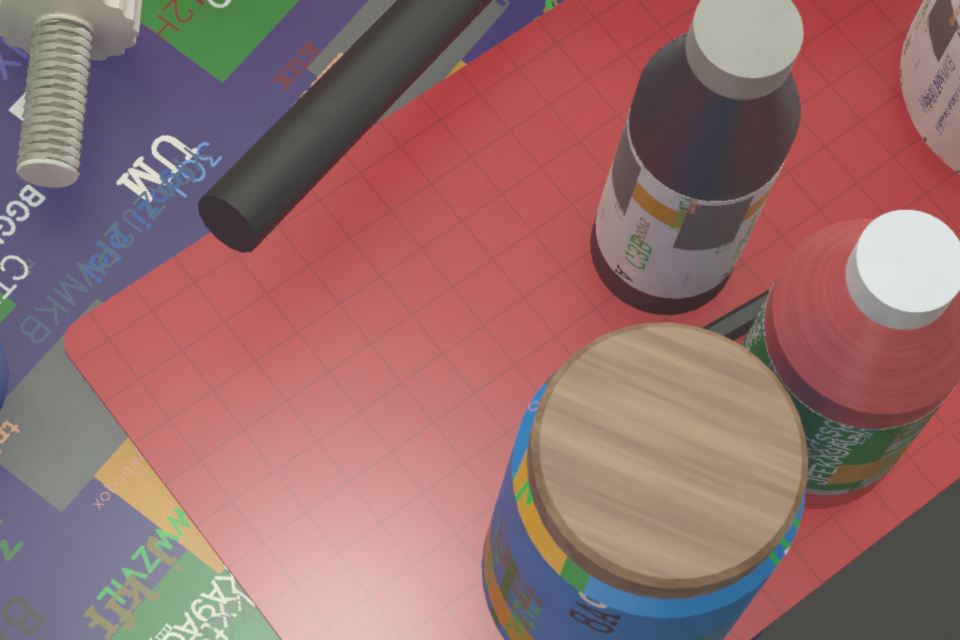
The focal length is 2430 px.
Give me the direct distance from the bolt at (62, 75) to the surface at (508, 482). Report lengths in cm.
21.2 centimeters
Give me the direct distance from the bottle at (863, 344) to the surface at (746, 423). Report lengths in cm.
4.9 centimeters
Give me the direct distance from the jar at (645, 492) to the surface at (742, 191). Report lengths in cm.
11.0 centimeters
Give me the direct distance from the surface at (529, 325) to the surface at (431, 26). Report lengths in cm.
10.2 centimeters
